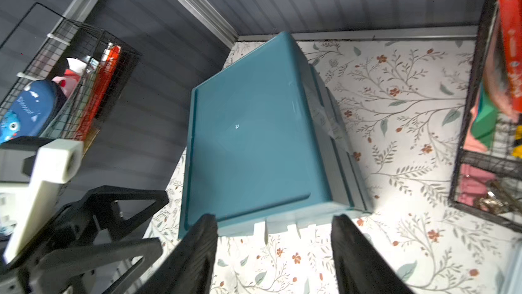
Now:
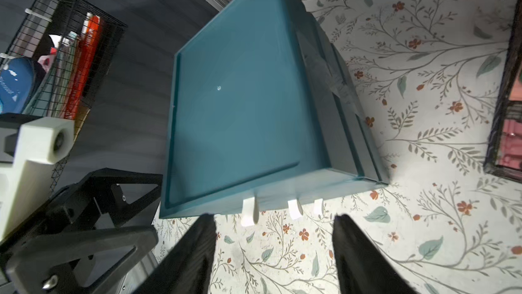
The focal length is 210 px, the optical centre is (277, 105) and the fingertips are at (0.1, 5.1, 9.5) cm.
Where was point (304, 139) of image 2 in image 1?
[312, 177]
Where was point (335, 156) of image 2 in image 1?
[334, 191]
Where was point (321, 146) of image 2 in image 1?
[325, 183]
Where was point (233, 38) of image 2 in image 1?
[250, 86]
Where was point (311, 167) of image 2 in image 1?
[317, 200]
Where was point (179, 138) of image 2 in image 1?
[196, 167]
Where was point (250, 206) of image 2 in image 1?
[260, 229]
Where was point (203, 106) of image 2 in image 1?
[222, 142]
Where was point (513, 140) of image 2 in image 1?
[468, 180]
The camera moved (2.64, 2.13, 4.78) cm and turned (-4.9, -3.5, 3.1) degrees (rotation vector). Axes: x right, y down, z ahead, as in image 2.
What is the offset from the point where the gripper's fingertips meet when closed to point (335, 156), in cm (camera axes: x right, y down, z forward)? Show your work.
In image 1: (334, 191)
Lens distortion: small
With the camera's turn undone = (334, 191) rotated by (4.9, 3.5, -3.1) degrees = (350, 169)
Parallax in x = 350 - 335 = 15 px
Pixels from centre = 350 - 277 = 73 px
Depth = (focal length × move right - pixels from centre × move ahead) / parallax = (210 × 2.64 - 73 × 4.78) / 15 = (554.4 - 348.94) / 15 = 205.46 / 15 = 13.7 cm
Right of the camera ≈ 3.8 cm
Down from the camera ≈ 3.1 cm
From the fingertips = (right, down, depth) - fingertips = (3.8, 3.1, 13.7) - (0.1, 5.1, 9.5) = (3.7, -2.0, 4.2) cm
Between the fingers? no
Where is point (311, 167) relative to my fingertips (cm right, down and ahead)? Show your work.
In image 1: (317, 200)
Lens distortion: small
With the camera's turn undone = (317, 200) rotated by (4.9, 3.5, -3.1) degrees = (333, 178)
Parallax in x = 333 - 311 = 22 px
Pixels from centre = 333 - 277 = 56 px
Depth = (focal length × move right - pixels from centre × move ahead) / parallax = (210 × 2.64 - 56 × 4.78) / 22 = (554.4 - 267.68) / 22 = 286.72 / 22 = 13.0 cm
Right of the camera ≈ 2.1 cm
Down from the camera ≈ 3.5 cm
From the fingertips = (right, down, depth) - fingertips = (2.1, 3.5, 13.0) - (0.1, 5.1, 9.5) = (2.0, -1.6, 3.5) cm
Between the fingers? no
